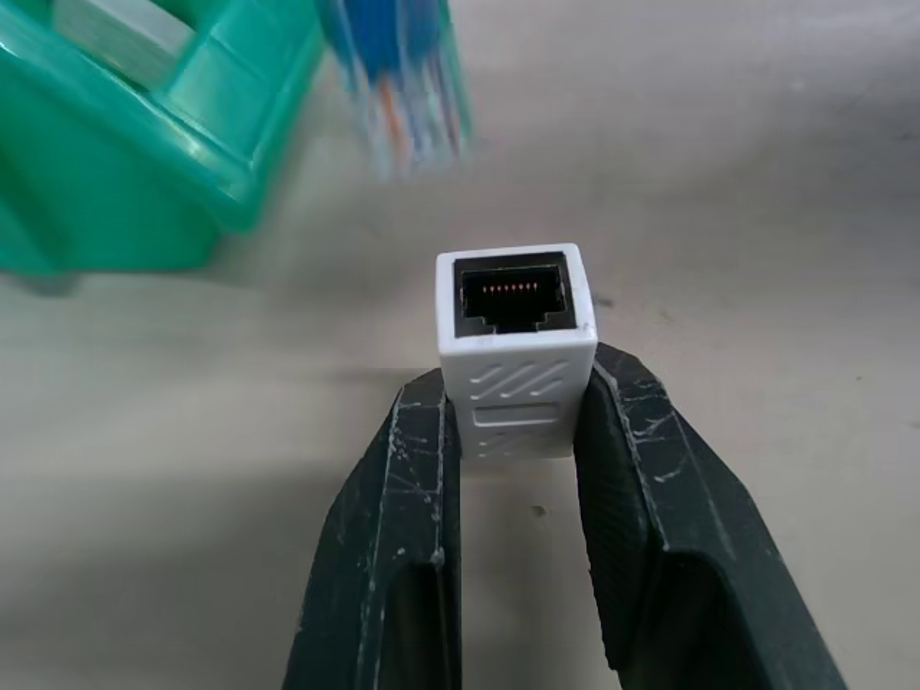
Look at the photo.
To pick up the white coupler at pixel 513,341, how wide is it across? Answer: 0.8 inches
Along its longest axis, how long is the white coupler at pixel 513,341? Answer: About 1.3 inches.
